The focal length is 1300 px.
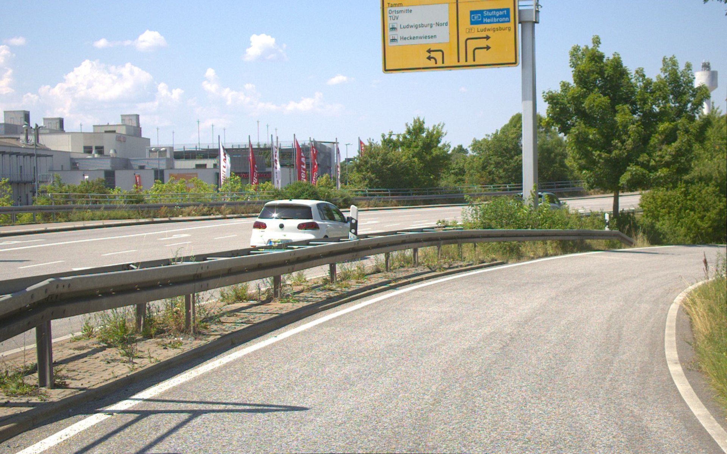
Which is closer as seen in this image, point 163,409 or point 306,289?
point 163,409

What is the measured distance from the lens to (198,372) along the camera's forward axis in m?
11.4

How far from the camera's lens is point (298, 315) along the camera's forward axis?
1627 centimetres

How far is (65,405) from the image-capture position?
9052mm

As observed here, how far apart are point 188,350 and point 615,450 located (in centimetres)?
520

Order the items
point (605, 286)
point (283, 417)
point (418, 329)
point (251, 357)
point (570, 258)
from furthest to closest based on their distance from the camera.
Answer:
point (570, 258), point (605, 286), point (418, 329), point (251, 357), point (283, 417)

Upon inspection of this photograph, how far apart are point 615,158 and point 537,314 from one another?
30.8m

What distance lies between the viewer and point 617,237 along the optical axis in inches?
1669

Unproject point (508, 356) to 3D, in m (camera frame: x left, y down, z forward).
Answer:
(-1.50, 1.36, 13.20)

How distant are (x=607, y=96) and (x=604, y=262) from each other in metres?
15.4

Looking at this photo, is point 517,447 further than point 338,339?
No

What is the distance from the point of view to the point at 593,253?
123 ft

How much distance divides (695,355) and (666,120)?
119 feet

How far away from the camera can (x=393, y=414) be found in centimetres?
954

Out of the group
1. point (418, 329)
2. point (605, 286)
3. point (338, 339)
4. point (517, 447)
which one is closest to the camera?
point (517, 447)

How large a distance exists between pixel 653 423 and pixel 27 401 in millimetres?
4472

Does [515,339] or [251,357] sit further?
[515,339]

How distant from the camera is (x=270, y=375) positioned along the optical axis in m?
11.3

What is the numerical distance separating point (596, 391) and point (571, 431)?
209cm

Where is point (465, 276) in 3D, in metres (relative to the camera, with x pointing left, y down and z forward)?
(-2.05, 1.06, 25.60)

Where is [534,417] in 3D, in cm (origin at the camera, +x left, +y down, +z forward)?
(-129, 144, 964)

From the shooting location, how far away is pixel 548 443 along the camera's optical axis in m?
8.55

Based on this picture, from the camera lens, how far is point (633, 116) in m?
47.3
